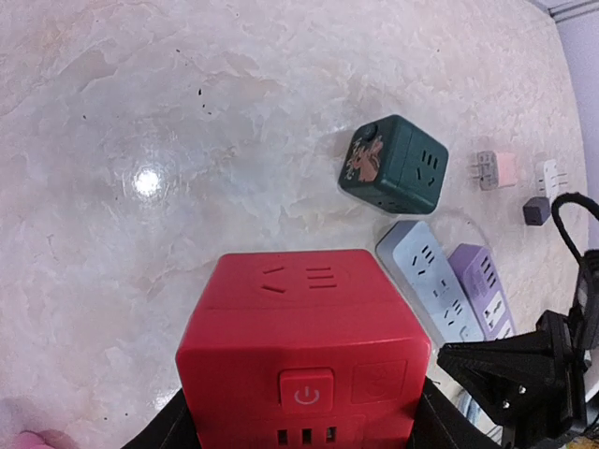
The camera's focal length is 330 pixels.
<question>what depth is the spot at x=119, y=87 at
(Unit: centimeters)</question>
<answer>About 18.9 centimeters</answer>
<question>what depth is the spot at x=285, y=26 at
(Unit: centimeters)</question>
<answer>About 23.4 centimeters</answer>
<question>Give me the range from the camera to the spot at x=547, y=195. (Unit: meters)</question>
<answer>About 0.373 meters</answer>
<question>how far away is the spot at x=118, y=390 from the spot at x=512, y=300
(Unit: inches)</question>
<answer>About 17.8 inches</answer>
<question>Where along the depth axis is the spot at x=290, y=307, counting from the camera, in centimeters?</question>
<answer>About 8.2 centimeters</answer>
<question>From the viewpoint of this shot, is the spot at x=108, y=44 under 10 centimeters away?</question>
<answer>No</answer>
